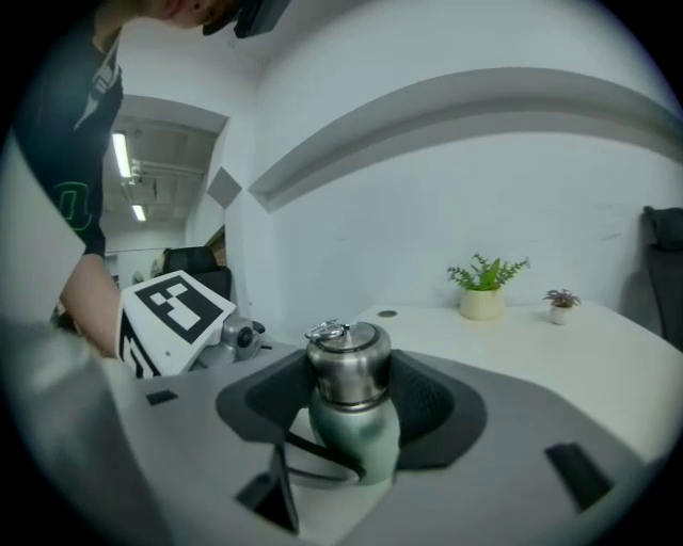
### Where along the depth axis is the steel lid at 347,362, counting from the camera?
8.6 centimeters.

### Where along the depth axis is point 363,363, counting from the camera?
8.8 centimeters.

### Where along the depth axis is point 313,296, counting from the camera?
82.8 centimeters.

### Where along the depth axis is point 479,226, counting from the camera?
40.8 centimeters.

